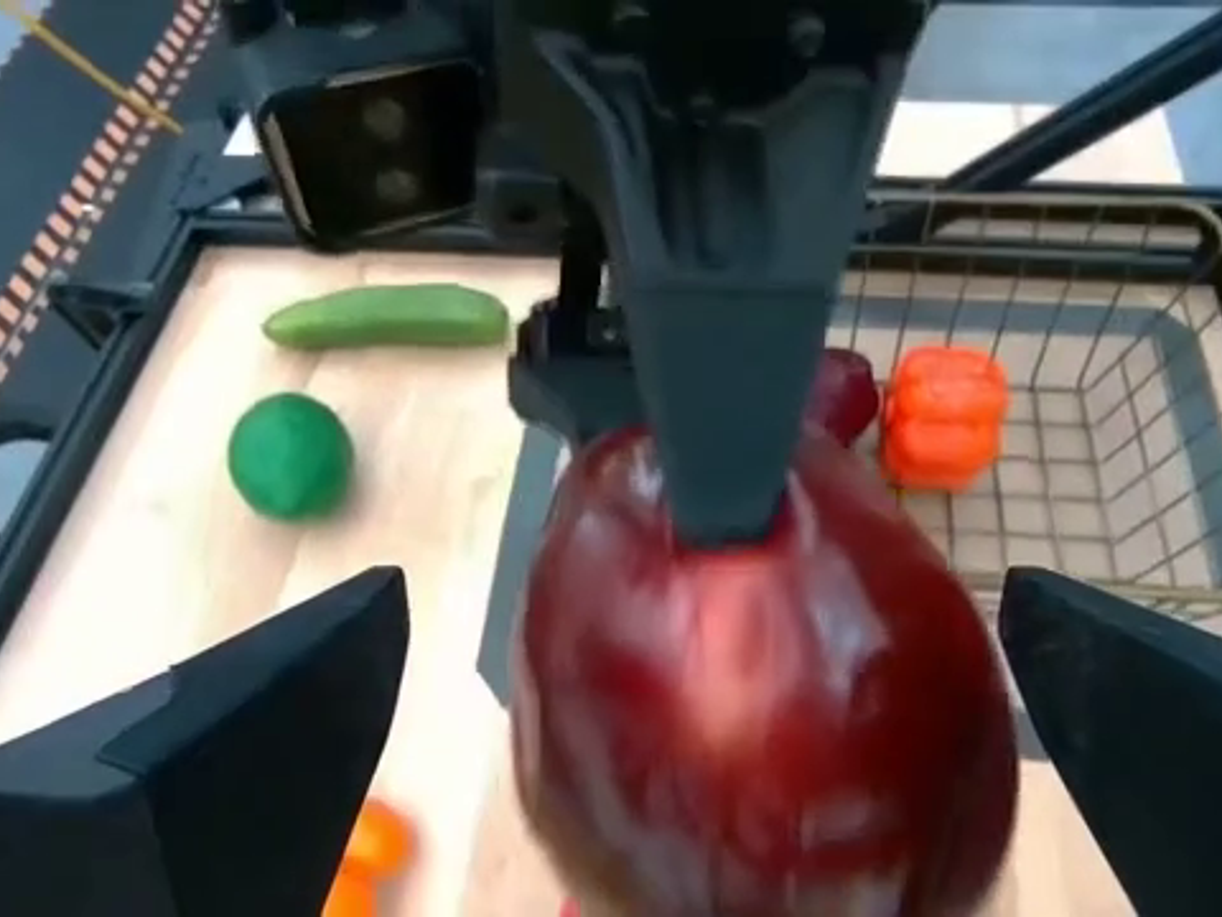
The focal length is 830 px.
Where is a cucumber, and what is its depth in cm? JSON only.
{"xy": [426, 314], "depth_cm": 54.0}
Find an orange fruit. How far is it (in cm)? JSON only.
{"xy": [380, 839], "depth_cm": 37.6}
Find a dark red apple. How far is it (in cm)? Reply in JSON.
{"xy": [765, 752], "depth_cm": 9.6}
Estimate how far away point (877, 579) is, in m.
0.106
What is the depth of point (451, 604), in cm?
46.8
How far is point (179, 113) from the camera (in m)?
2.053
